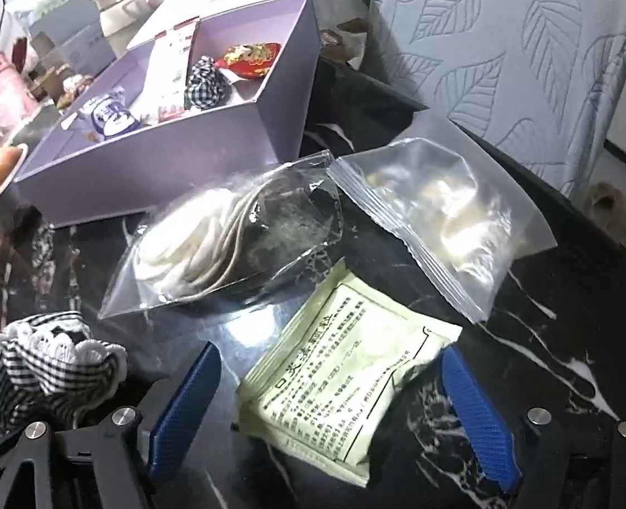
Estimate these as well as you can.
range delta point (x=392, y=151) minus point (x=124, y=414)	5.7 cm
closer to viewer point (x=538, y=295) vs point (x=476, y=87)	point (x=538, y=295)
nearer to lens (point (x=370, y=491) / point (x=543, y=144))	point (x=370, y=491)
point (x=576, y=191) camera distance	31.5 cm
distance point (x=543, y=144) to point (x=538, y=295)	30.0 cm
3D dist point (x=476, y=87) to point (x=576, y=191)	18.0 cm
